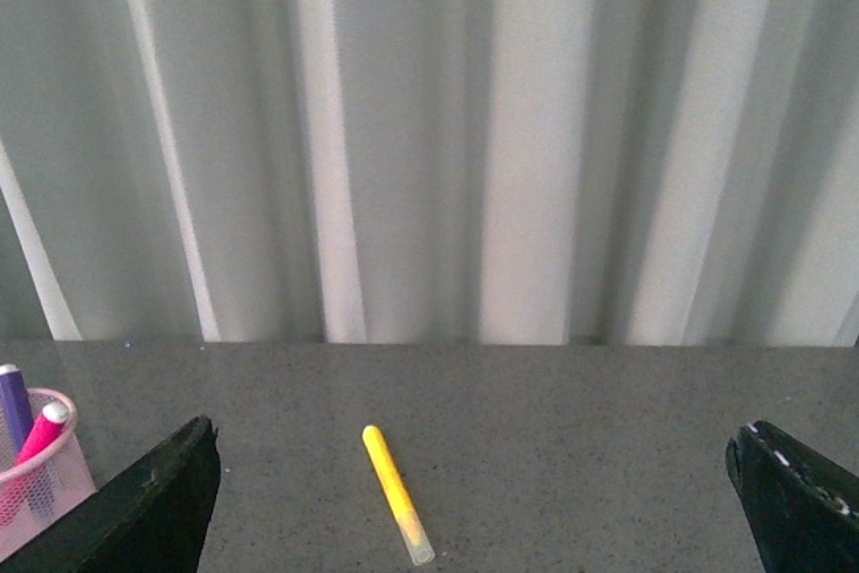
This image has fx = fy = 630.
[INFO] wrist-cam gripper alignment to the yellow marker seen at column 395, row 494 (inches): left by 1 and down by 11
[INFO] forward gripper travel left to the yellow marker seen at column 395, row 494 (inches): 10
